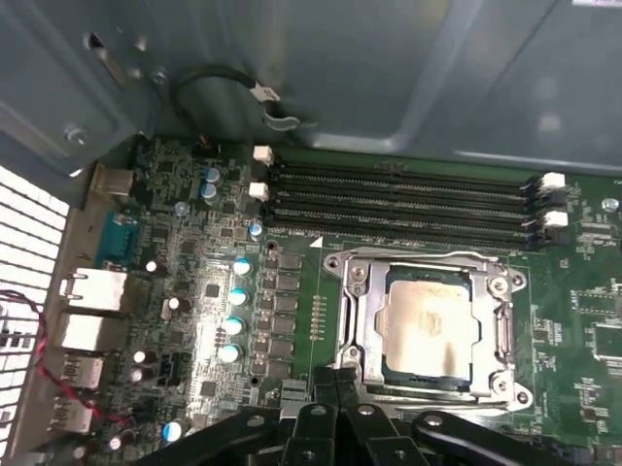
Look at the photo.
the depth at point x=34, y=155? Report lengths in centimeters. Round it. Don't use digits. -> Fourteen centimetres.
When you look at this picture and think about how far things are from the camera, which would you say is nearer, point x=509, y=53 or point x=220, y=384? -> Point x=509, y=53.
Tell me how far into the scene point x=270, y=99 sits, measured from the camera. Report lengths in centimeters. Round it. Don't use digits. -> Eighteen centimetres.
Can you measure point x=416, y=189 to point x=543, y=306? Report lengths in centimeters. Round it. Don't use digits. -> Nine centimetres.
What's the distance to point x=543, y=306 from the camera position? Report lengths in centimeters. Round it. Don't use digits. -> Nineteen centimetres.
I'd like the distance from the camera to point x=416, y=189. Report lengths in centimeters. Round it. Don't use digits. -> Twenty-one centimetres.
